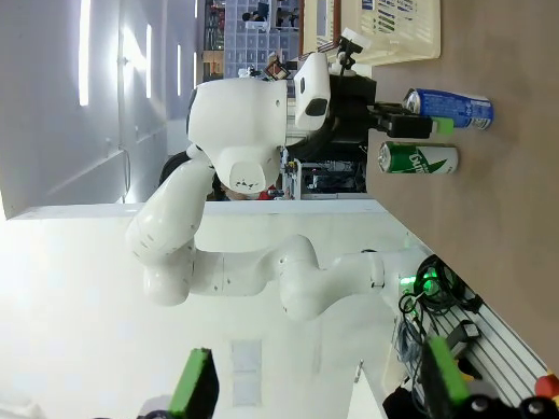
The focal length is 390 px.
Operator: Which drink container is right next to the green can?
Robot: The blue can
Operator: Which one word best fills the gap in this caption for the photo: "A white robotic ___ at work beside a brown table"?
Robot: Arm
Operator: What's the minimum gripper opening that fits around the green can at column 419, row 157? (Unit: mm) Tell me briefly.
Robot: The physical width of the green can at column 419, row 157 comes out to 46 mm.
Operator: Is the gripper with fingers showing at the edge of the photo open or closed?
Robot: It is open, with its two fingers wide apart.
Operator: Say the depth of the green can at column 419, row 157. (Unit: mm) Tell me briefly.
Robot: The green can at column 419, row 157 sits 582 mm from the camera.
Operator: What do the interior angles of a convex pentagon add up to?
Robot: They add up to 540 degrees.
